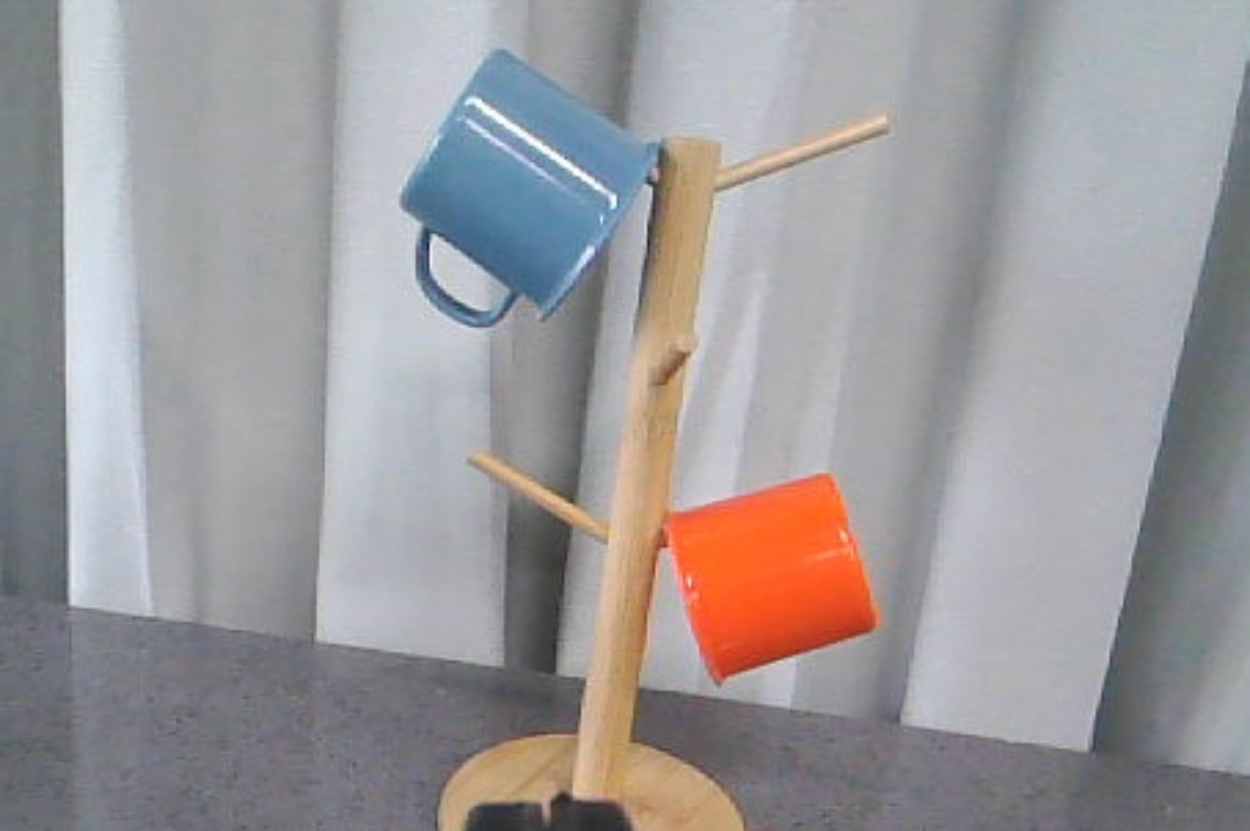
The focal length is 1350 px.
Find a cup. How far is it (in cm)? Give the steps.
Pixel: (530, 177)
Edge pixels: (428, 151), (592, 256)
Size in the image = √((592 − 428)² + (256 − 151)²) = 195 px
Actual size ≈ 6.7 cm
Depth = focal length × actual size ÷ size in the image = 1350 × 6.7 ÷ 195 = 46.4 cm
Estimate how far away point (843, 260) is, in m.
0.622
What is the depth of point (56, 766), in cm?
59.1
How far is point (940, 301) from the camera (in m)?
0.640
